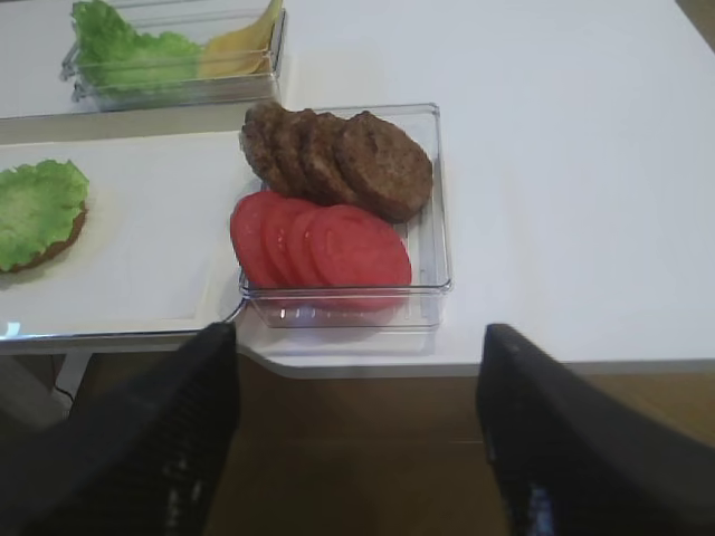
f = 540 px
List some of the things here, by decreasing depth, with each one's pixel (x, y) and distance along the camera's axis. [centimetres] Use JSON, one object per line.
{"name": "clear plastic container", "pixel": [200, 21], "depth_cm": 59.9}
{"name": "green lettuce leaf", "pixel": [113, 55], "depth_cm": 52.9}
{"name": "yellow cheese slice", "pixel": [237, 53], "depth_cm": 52.2}
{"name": "green lettuce leaf", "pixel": [40, 203], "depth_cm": 44.8}
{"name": "brown burger patty", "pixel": [57, 248], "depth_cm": 43.1}
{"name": "white cutting board", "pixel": [153, 250], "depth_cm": 43.1}
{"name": "clear plastic container", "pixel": [425, 237], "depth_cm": 41.6}
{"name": "brown burger patty", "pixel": [391, 172], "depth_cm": 41.4}
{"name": "brown burger patty", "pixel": [288, 136], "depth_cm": 40.1}
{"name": "brown burger patty", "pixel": [261, 121], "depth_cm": 40.1}
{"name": "brown burger patty", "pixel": [321, 168], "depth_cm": 38.6}
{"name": "red tomato slice", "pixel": [280, 217], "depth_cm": 36.9}
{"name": "red tomato slice", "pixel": [350, 246], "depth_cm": 36.9}
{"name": "red tomato slice", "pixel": [246, 221], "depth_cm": 35.6}
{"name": "red tomato slice", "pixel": [299, 257], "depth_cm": 34.9}

